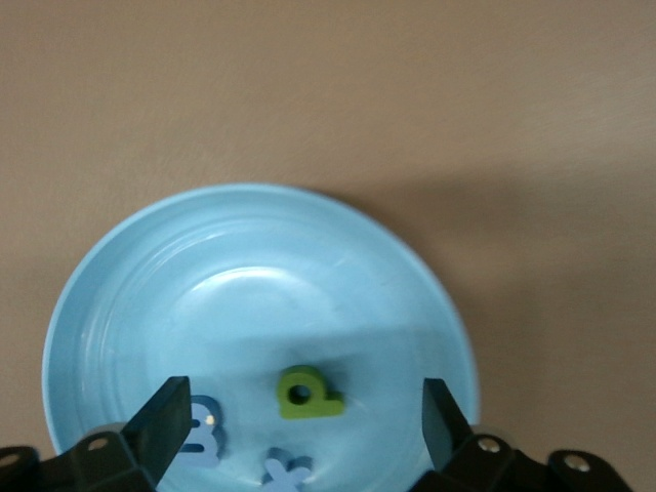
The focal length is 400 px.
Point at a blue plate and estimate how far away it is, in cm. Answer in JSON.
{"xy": [123, 297], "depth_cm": 19.4}
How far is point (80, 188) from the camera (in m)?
0.20
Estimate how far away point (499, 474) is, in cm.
9.3
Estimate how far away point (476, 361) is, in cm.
19.6
